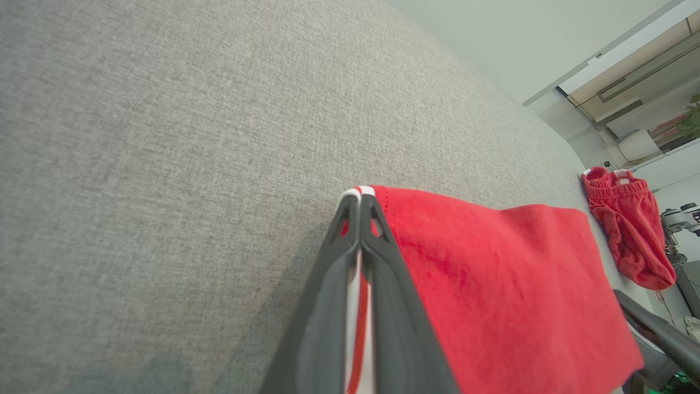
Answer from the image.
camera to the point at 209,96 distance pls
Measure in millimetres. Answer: The depth is 118 mm.
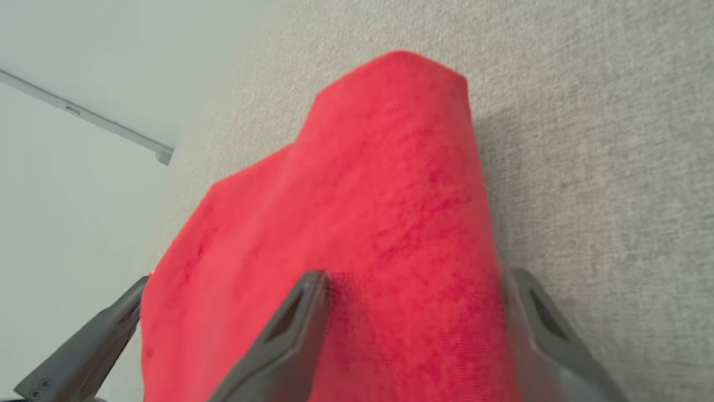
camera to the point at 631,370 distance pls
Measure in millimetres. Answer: The depth is 85 mm.
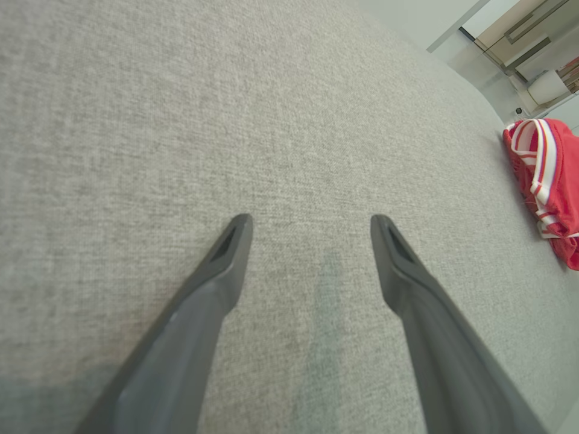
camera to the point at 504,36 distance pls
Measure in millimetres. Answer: The depth is 2605 mm.
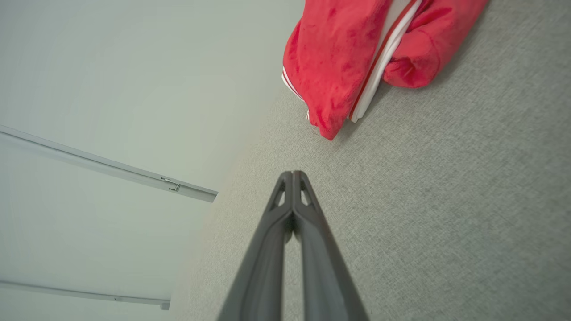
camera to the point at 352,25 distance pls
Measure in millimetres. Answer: The depth is 143 mm.
